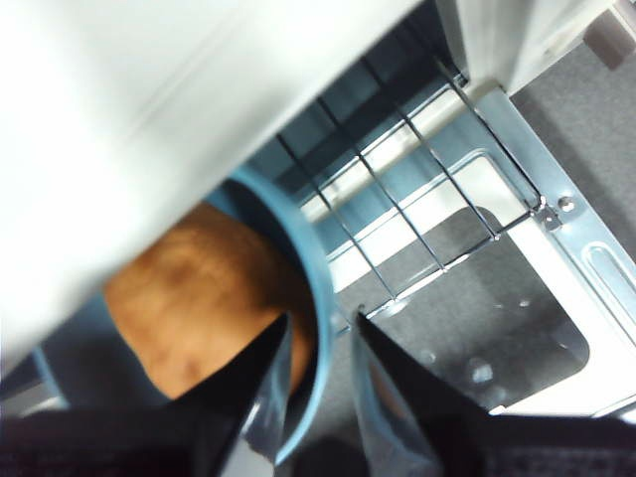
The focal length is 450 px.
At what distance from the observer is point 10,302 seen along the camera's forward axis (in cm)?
10.5

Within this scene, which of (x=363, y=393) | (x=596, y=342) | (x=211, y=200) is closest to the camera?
(x=363, y=393)

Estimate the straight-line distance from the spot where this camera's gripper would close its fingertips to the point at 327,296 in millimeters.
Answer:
19

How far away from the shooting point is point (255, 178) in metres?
0.134

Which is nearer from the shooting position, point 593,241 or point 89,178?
point 89,178

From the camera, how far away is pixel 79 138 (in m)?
0.078

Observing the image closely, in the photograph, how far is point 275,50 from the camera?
72mm

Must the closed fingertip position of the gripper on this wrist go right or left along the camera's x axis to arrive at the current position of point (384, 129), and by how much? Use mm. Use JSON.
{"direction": "right", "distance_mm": 27}

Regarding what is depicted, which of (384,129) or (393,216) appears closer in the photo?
(384,129)

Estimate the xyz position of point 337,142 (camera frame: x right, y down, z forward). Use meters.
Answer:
(0.006, -0.046, 0.216)

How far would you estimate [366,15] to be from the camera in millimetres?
75

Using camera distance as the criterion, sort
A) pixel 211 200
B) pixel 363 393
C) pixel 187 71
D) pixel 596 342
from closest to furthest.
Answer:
pixel 187 71
pixel 363 393
pixel 211 200
pixel 596 342

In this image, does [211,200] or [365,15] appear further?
[211,200]

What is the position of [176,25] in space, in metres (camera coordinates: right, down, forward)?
(-0.023, -0.032, 0.068)

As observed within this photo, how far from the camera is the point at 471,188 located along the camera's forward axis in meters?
0.241

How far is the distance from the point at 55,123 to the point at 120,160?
0.038ft

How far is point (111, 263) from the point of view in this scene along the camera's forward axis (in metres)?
0.106

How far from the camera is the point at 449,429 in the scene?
63mm

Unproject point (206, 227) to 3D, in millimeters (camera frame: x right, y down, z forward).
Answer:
(-40, -3, 151)

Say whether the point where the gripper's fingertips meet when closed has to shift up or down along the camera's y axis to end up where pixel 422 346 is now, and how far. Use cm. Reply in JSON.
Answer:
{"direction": "down", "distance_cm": 3.9}

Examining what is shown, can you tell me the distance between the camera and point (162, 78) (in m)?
0.072

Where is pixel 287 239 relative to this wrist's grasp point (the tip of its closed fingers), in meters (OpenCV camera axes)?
(-0.014, -0.025, 0.037)

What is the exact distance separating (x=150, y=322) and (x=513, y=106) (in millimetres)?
194

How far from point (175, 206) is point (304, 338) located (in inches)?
2.78

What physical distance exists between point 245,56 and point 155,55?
0.045 ft

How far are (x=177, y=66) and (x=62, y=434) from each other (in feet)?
0.178

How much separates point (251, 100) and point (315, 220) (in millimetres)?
163
